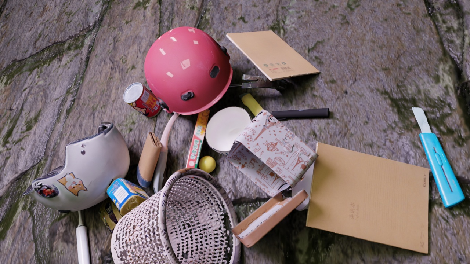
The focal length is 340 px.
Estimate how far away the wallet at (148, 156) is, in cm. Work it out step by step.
Edges: (155, 135), (140, 185)
Physical size ≈ 13.1 cm
Apparent size = √((155 - 140)² + (185 - 135)²) = 52 px
Depth = focal length × physical size / apparent size = 340 × 13.1 / 52 = 85.7 cm
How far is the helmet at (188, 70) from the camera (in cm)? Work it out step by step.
Edges: (144, 70), (232, 70)
Physical size ≈ 20.7 cm
Apparent size = 232 - 144 = 88 px
Depth = focal length × physical size / apparent size = 340 × 20.7 / 88 = 80.0 cm
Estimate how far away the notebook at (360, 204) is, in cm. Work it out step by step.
Edges: (311, 183), (428, 211)
Physical size ≈ 20.7 cm
Apparent size = √((428 - 311)² + (211 - 183)²) = 120 px
Depth = focal length × physical size / apparent size = 340 × 20.7 / 120 = 58.6 cm
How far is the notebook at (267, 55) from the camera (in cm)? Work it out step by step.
Edges: (226, 35), (319, 72)
Physical size ≈ 24.6 cm
Apparent size = √((319 - 226)² + (72 - 35)²) = 100 px
Depth = focal length × physical size / apparent size = 340 × 24.6 / 100 = 83.6 cm
